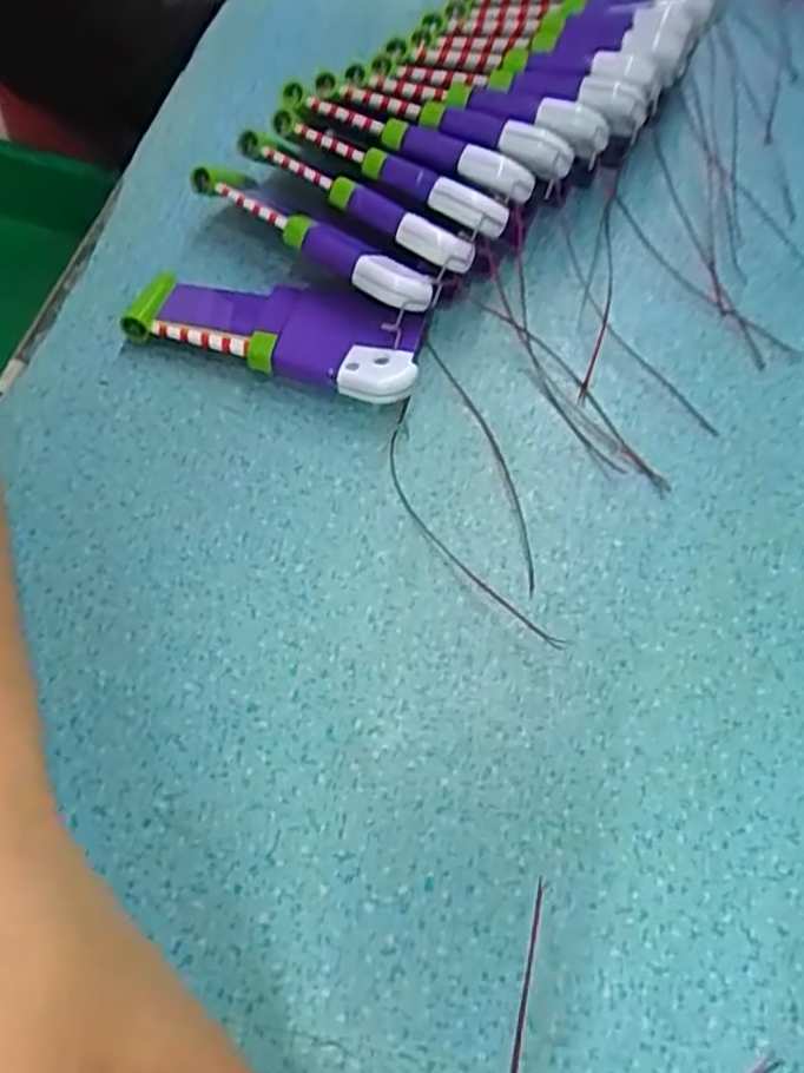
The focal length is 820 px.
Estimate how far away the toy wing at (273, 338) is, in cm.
32.2
